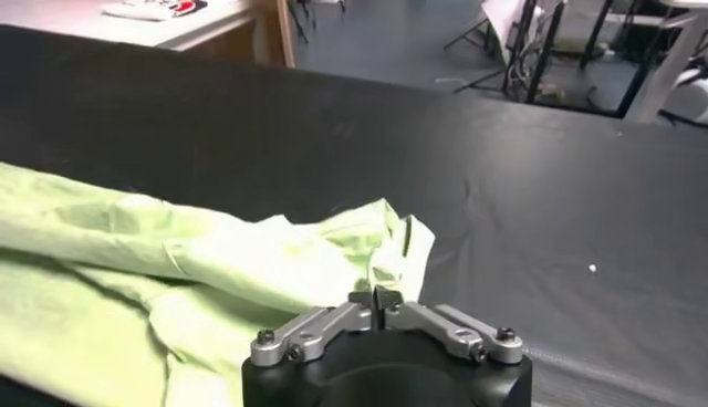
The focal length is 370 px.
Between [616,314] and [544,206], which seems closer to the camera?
[616,314]

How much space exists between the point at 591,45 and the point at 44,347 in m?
3.52

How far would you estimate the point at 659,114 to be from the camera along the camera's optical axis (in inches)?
88.18

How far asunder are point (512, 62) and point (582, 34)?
6.145 feet

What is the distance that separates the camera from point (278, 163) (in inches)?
17.31

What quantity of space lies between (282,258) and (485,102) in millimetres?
428

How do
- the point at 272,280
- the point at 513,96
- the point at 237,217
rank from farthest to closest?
1. the point at 513,96
2. the point at 237,217
3. the point at 272,280

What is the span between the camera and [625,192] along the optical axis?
399mm

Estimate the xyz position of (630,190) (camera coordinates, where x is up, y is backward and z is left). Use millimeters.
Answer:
(21, -401, -304)

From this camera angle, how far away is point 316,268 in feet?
0.95

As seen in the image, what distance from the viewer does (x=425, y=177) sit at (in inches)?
16.52

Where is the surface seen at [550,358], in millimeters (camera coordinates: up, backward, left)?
(-107, -258, -139)

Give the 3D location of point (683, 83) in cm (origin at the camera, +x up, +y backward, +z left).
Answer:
(52.5, -150.4, -136.1)

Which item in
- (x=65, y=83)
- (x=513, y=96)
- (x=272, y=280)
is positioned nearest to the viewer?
(x=272, y=280)

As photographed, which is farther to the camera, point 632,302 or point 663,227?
point 663,227

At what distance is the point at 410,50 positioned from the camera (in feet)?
10.33

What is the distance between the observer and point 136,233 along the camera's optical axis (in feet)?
1.02

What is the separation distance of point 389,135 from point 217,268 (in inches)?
11.89

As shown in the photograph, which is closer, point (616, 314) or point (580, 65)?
point (616, 314)

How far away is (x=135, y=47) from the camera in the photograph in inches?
29.09

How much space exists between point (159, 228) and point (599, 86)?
10.034 feet

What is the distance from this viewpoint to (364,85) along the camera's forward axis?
1.972ft

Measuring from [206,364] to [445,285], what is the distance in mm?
191
